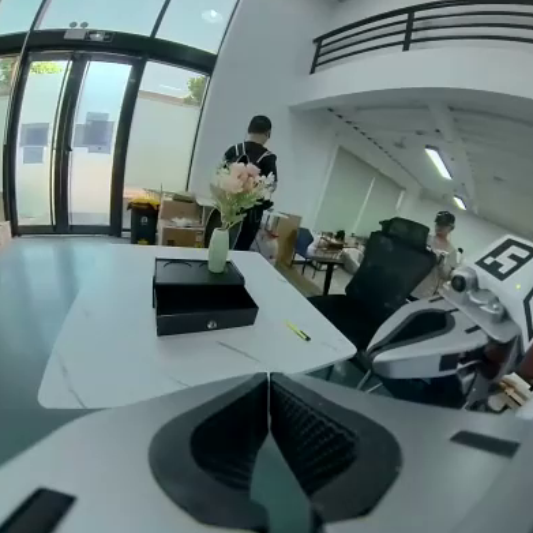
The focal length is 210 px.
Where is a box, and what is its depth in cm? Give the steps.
Location: (203, 299)
Opposite edges: (153, 297), (251, 297)
Size in the image = 251 - 153 = 98 px
Physical size: about 25.3 cm
Depth = focal length * physical size / size in the image = 210 * 25.3 / 98 = 54.2 cm
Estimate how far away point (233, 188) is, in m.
0.49
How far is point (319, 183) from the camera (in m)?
3.56
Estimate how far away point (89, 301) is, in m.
0.42
